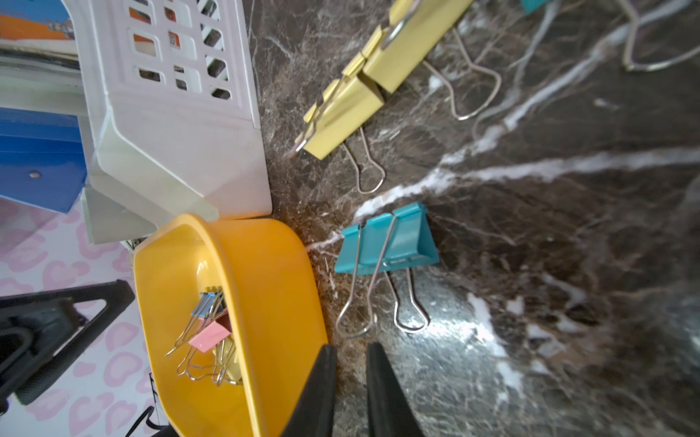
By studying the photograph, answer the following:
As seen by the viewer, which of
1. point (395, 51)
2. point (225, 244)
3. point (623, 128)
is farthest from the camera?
point (225, 244)

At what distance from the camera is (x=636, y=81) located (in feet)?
0.239

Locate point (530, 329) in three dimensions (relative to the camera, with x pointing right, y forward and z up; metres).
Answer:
(0.073, 0.098, -0.041)

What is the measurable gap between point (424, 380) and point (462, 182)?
98 mm

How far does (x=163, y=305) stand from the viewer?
0.278 m

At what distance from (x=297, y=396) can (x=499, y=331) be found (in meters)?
0.104

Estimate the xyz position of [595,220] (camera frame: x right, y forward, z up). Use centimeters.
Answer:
(8.3, 8.2, 0.0)

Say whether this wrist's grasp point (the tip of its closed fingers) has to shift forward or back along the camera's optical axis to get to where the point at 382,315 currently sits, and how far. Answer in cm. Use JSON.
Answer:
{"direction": "forward", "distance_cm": 4.7}

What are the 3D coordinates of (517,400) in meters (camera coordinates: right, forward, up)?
(0.072, 0.103, -0.072)

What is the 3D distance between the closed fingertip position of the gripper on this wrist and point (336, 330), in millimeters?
76

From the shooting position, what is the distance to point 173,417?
23.6 cm

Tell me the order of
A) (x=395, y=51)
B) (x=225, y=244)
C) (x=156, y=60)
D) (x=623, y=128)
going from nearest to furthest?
(x=623, y=128), (x=395, y=51), (x=225, y=244), (x=156, y=60)

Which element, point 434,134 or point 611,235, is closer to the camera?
point 611,235

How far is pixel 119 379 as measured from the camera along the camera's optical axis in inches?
24.03

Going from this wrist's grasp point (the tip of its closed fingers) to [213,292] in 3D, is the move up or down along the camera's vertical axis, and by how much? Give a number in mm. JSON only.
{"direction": "down", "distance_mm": 26}

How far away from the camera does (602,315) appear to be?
8.4 centimetres

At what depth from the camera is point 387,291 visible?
0.138 meters

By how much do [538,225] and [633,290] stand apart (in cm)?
3.1

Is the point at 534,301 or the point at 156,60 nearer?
the point at 534,301

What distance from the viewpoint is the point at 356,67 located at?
4.94 inches

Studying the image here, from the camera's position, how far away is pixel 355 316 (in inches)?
6.12

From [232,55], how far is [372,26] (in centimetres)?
11.9

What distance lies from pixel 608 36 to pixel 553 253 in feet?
0.216

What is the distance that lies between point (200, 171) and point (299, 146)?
7.2 centimetres

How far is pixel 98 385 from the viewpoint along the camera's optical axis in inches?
23.06

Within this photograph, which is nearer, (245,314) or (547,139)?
(547,139)

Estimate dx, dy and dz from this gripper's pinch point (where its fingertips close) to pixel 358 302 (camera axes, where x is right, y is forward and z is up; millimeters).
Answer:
(6, 58, 2)
